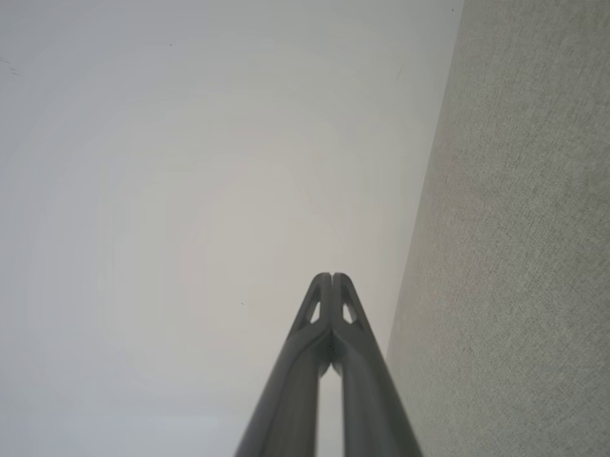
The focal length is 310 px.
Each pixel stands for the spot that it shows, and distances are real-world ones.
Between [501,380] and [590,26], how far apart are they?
0.20 meters

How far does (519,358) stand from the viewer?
17.7 cm

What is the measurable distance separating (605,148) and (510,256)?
83 mm

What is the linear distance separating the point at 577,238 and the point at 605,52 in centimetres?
8.1

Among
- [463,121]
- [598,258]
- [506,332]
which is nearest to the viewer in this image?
[598,258]

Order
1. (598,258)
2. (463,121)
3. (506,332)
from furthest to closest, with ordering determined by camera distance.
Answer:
(463,121) → (506,332) → (598,258)

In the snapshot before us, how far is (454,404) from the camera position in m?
0.27

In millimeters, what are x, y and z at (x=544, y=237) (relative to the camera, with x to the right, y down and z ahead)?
(127, 5, 155)

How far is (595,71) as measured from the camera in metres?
0.12

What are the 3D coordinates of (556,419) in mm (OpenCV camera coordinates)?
(130, 99, 148)

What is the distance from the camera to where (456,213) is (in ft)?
0.87

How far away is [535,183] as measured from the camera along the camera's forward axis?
0.16 metres

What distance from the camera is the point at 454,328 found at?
10.51 inches

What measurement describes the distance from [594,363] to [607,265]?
0.04 metres

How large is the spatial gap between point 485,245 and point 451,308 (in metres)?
0.08

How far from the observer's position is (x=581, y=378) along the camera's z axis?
13.4cm

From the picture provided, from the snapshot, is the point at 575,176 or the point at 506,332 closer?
the point at 575,176

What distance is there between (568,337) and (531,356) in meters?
0.03

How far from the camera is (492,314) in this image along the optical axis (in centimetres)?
20.5

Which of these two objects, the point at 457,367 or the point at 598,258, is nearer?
the point at 598,258

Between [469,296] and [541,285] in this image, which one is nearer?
[541,285]

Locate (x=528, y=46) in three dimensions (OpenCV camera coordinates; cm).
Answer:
(13.0, -10.6, 16.9)

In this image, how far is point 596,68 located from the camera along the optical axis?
12.3 centimetres
